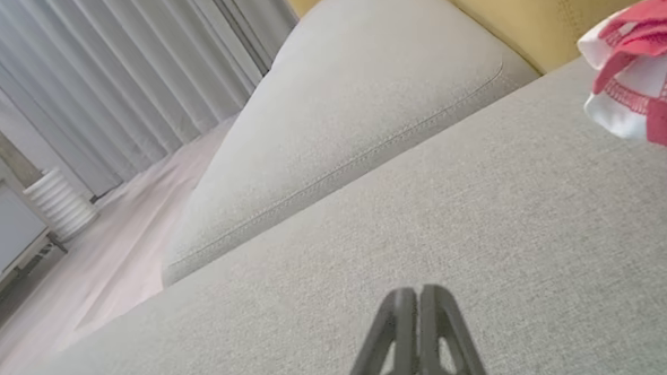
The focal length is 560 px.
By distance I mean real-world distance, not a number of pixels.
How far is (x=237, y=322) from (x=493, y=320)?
185mm

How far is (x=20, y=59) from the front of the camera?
400.2cm

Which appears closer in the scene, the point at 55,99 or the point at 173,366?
the point at 173,366

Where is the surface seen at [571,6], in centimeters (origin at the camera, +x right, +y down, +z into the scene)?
(23.6, -18.0, 54.9)

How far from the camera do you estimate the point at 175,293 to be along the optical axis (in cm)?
49.8

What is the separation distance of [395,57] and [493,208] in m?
0.603

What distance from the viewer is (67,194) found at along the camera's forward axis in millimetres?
3588

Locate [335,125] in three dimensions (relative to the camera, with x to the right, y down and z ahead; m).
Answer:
(0.004, -0.077, 0.731)

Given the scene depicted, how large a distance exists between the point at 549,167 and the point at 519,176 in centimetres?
1.8

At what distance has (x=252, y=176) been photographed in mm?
762

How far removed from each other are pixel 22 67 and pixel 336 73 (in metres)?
3.678

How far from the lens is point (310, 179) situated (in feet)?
2.269

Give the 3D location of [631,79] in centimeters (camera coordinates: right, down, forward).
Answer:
(10.8, -4.0, 19.5)

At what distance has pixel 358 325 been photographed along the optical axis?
273 millimetres

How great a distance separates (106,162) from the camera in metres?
4.278

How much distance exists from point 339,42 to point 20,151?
304.5cm

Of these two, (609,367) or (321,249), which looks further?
(321,249)

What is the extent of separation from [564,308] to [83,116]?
14.272ft

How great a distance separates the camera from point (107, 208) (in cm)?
376.3

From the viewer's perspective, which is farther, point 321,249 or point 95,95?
point 95,95

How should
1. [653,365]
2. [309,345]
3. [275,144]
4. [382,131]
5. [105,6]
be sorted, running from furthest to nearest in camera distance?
[105,6], [275,144], [382,131], [309,345], [653,365]

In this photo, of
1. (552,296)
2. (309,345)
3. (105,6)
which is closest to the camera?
(552,296)

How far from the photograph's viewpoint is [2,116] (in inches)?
153.32
